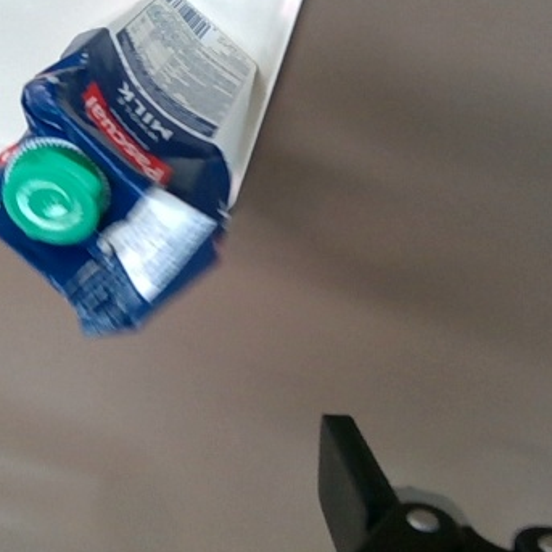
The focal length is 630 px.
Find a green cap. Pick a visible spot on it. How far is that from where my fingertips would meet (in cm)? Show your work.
Where the fingertips would meet: at (143, 430), depth ≈ 16.4 cm
Green cap: at (53, 189), depth ≈ 18.9 cm
Forward = object depth - fingertip depth = 18.9 - 16.4 = 2.5 cm
Right of the fingertips ≈ -2.9 cm
Down from the fingertips ≈ -6.4 cm
Total distance = sqrt(forward^2 + right^2 + down^2) = sqrt(2.5^2 + (-2.9)^2 + (-6.4)^2) = 7.5 cm
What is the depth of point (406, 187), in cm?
38.3
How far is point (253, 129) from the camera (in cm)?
37.7
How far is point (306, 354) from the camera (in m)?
0.449
